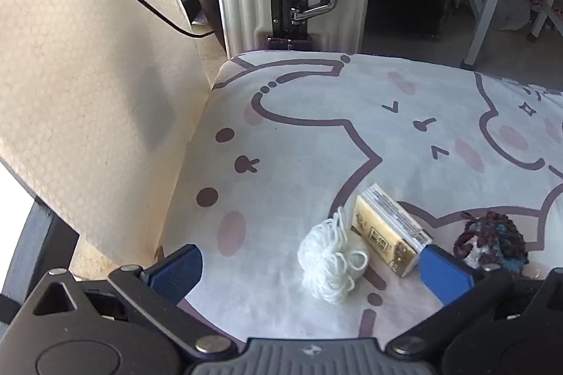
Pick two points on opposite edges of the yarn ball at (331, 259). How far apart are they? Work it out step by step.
True size ≈ 6.1 cm
Opposite edges: (309, 230), (353, 289)
Size in pixels = √((353 − 309)² + (289 − 230)²) = 74 px
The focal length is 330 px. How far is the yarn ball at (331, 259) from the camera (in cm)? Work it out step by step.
Depth = focal length × true size / size in pixels = 330 × 6.1 / 74 = 27.2 cm
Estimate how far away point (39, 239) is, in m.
0.23
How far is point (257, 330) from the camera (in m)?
0.26
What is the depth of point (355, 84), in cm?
44.0
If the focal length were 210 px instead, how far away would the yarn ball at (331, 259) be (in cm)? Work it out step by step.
Depth = focal length × true size / size in pixels = 210 × 6.1 / 74 = 17.3 cm
